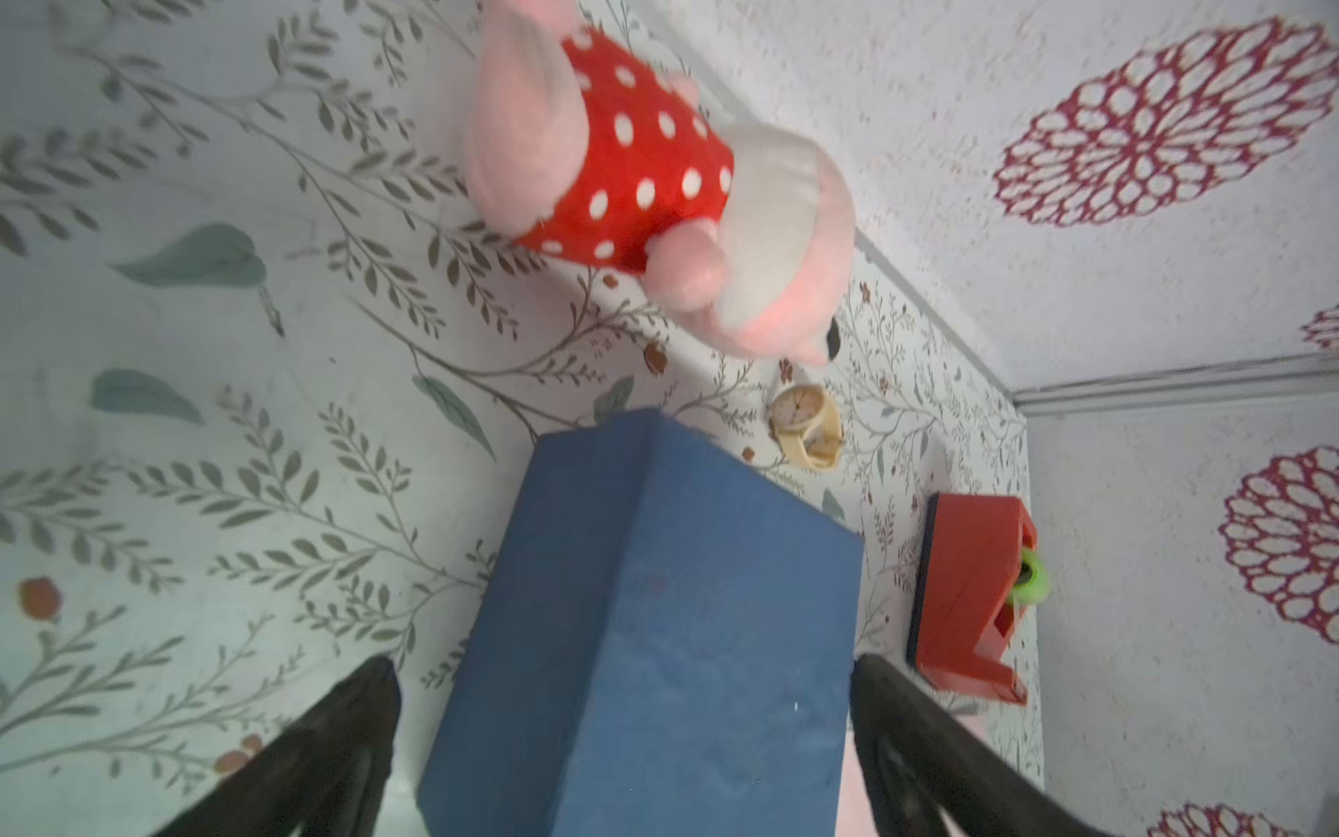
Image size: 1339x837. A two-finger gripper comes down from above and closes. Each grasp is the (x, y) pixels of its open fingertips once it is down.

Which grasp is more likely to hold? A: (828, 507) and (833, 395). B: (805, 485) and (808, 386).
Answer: B

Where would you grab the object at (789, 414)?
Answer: [[778, 380], [819, 483]]

